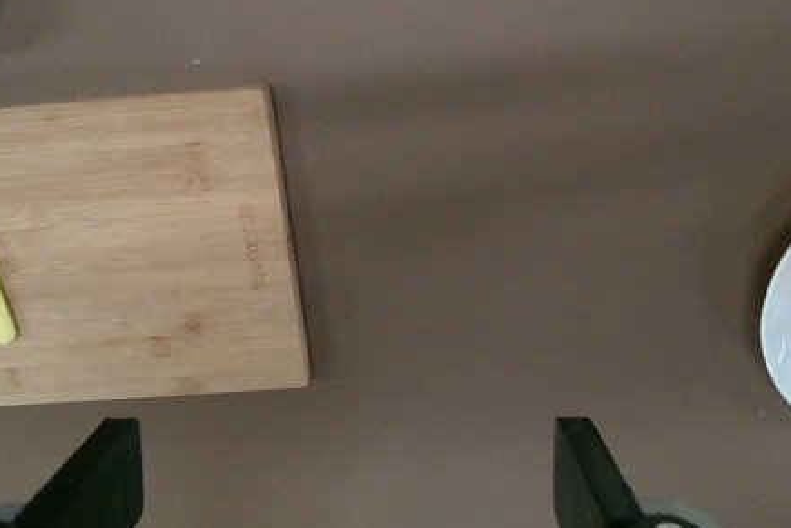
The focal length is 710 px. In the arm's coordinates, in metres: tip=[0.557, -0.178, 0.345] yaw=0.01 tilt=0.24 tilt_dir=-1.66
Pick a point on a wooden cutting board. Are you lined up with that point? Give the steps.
Wooden cutting board: pixel (131, 215)
Going straight down, the gripper lands at: (391, 95)
Gap right in the image ≈ -0.191 m
Gap up in the image ≈ -0.084 m
Image right, in the arm's axes = (cos(yaw), sin(yaw)) = (cos(0.01), sin(0.01)) = (1.000, 0.010)
Image up, in the arm's axes = (-sin(yaw), cos(yaw)) = (-0.010, 1.000)
Move = gap right × image right + gap up × image up = -0.191 × (1.000, 0.010) + (-0.084) × (-0.010, 1.000) = (-0.190, -0.086) m
New position = tip + move = (0.557, -0.178) + (-0.190, -0.086) = (0.367, -0.264) m
Length of the move = √((-0.190)² + (-0.086)²) = 0.209 m
Lined up (within 0.02 m)? 0.209 ≥ 0.02, so no
